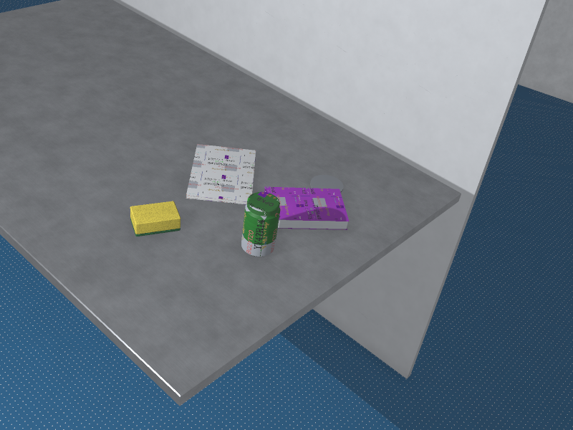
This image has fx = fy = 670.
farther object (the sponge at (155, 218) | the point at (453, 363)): the point at (453, 363)
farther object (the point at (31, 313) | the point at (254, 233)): the point at (31, 313)
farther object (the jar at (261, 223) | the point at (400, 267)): the point at (400, 267)
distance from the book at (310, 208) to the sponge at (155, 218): 0.36 meters
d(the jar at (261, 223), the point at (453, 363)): 1.28 meters
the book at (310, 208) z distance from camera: 1.59 meters
